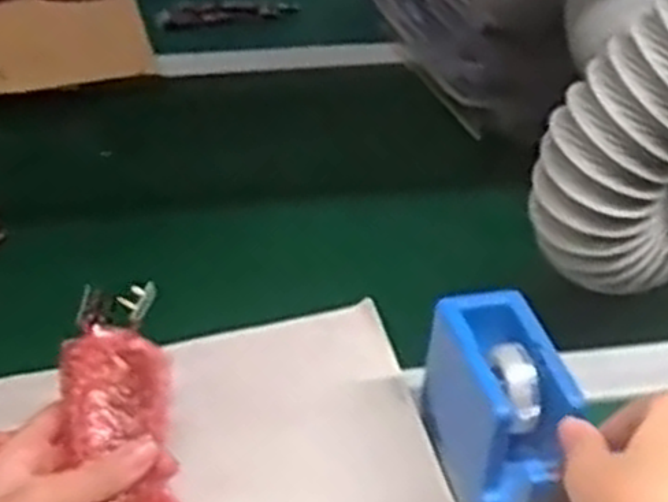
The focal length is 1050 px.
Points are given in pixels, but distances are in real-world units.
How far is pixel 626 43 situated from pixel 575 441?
21.1cm

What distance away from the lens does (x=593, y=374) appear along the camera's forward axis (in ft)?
1.982

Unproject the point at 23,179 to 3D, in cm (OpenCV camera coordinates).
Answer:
(-22.0, -5.0, 74.4)

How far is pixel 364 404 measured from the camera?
1.838ft

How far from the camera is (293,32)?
103.1 centimetres

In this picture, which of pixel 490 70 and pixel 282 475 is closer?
pixel 282 475

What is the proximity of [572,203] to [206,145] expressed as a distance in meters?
0.364

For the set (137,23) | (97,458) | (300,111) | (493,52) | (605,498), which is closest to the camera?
(605,498)

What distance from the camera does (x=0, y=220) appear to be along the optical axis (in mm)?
715

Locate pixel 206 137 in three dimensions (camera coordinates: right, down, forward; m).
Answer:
(-0.102, -0.090, 0.837)

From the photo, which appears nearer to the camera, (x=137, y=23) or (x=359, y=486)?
(x=359, y=486)

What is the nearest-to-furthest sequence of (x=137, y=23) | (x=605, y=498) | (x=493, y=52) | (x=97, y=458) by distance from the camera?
(x=605, y=498) < (x=97, y=458) < (x=493, y=52) < (x=137, y=23)

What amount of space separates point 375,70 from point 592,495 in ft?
1.962

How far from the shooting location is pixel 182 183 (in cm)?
79.0

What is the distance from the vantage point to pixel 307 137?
857 millimetres

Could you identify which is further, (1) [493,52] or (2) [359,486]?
(1) [493,52]

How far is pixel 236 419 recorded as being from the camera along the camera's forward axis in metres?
0.550

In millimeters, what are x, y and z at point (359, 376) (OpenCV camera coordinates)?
(14, 69, 571)

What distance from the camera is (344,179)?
2.784 feet

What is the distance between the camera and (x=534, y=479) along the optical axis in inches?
16.90

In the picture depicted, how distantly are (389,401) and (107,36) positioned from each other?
54.4cm

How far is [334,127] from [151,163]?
0.158m

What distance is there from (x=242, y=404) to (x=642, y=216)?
232 millimetres
